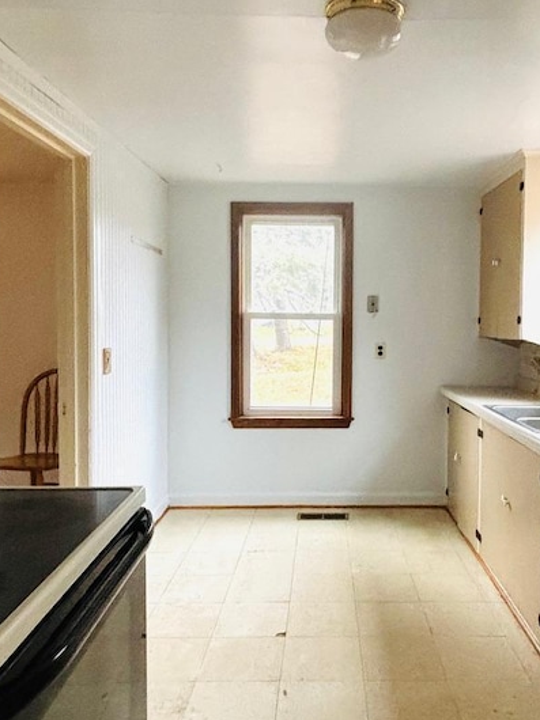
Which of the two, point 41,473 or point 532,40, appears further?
point 41,473

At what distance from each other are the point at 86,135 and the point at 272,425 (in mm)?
2255

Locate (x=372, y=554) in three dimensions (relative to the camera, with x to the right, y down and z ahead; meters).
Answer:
(0.61, 1.15, 3.31)

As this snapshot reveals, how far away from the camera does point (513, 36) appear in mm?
1729

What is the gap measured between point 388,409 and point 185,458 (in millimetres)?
1514

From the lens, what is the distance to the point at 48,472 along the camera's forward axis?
3.83m

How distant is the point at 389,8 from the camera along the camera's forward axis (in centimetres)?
151

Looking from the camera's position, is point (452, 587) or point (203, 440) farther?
point (203, 440)

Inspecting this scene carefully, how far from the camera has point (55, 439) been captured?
400cm

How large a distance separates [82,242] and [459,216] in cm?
260

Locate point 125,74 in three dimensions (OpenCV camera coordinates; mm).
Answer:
(-534, -1084, 2242)

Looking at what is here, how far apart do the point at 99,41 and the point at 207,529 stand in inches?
112

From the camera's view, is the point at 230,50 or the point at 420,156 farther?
the point at 420,156

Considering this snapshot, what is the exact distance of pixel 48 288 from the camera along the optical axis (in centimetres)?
404

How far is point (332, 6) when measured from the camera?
1.54 metres

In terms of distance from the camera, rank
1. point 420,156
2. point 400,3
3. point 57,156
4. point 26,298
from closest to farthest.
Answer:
point 400,3 < point 57,156 < point 420,156 < point 26,298

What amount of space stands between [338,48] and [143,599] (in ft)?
5.16

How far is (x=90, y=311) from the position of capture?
2.74 meters

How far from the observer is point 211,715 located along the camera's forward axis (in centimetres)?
203

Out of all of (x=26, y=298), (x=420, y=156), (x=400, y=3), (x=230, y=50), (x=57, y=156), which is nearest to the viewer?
(x=400, y=3)

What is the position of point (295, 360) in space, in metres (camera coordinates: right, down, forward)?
(0.20, 0.01, 4.20)

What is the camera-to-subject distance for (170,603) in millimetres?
2844

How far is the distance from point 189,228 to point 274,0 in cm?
264
